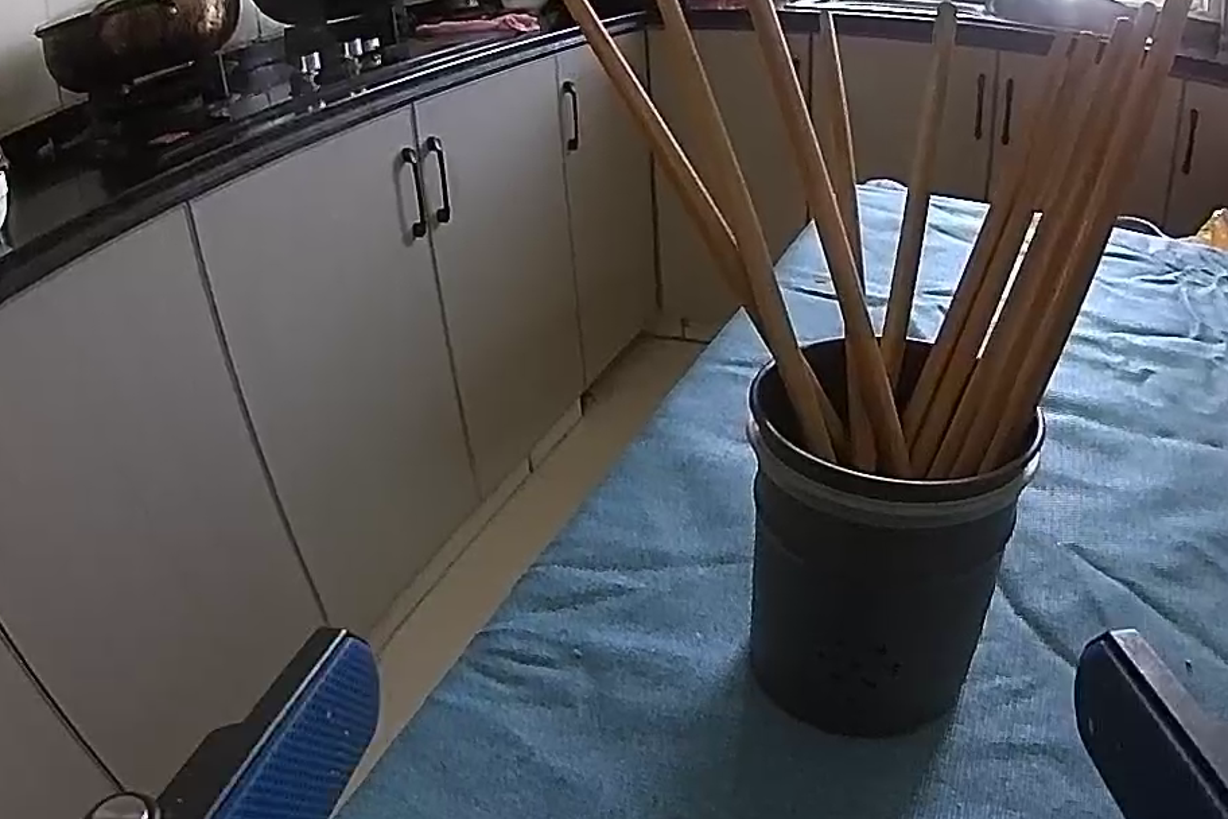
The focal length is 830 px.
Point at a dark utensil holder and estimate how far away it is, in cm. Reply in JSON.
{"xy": [893, 574], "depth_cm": 20.3}
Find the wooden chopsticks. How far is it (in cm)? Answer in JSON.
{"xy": [998, 276], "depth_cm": 23.4}
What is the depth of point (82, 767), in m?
0.602
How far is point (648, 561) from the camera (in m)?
0.303
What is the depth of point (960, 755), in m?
0.230
